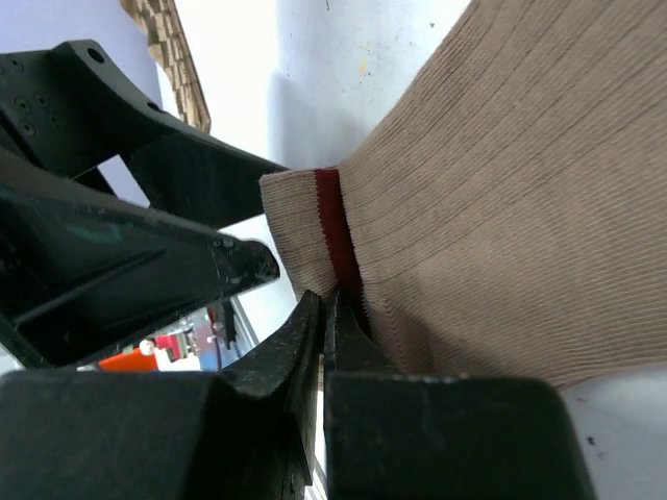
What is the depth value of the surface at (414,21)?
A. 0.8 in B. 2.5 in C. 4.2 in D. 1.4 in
C. 4.2 in

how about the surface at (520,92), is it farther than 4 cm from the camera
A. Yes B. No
A. Yes

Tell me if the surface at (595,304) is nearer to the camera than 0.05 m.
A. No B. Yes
A. No

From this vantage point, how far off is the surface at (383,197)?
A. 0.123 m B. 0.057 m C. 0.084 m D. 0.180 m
A. 0.123 m

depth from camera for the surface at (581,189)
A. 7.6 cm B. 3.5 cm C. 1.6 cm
A. 7.6 cm

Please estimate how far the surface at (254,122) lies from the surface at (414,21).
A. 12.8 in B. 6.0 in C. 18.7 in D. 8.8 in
B. 6.0 in

